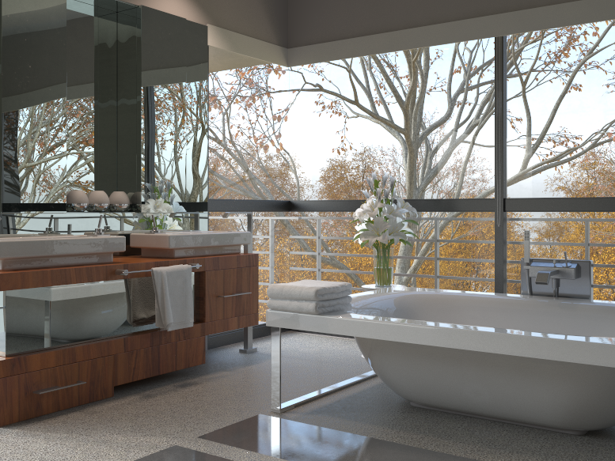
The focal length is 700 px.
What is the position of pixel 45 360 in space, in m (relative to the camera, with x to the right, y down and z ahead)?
(-1.27, 0.63, 3.46)

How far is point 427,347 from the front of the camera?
127 inches

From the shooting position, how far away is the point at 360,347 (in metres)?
3.57

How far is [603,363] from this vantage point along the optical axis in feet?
8.45

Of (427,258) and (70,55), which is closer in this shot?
(70,55)

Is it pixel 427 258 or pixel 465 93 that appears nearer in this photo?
pixel 427 258

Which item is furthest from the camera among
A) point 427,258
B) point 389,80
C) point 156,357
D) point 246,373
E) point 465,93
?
point 465,93

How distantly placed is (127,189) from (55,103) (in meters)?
0.79

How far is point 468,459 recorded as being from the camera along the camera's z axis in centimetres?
282

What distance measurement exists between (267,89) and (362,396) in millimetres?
14173

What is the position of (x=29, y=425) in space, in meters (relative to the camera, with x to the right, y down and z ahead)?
(-1.28, 0.90, 3.30)

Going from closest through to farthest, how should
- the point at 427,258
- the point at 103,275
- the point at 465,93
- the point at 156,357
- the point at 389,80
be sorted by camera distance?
the point at 103,275 → the point at 156,357 → the point at 427,258 → the point at 389,80 → the point at 465,93

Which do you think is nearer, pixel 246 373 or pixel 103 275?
pixel 103 275

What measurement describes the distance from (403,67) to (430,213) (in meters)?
36.3

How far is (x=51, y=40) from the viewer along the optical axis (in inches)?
156

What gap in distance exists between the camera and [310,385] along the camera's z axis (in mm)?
4025

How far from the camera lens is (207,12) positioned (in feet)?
16.4

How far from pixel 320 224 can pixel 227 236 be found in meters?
6.13

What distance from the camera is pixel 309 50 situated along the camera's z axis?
5612 millimetres

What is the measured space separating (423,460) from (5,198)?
2.51 m

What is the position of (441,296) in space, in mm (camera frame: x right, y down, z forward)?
(800, 392, 4191)

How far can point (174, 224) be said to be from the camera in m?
4.76

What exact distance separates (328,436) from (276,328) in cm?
61
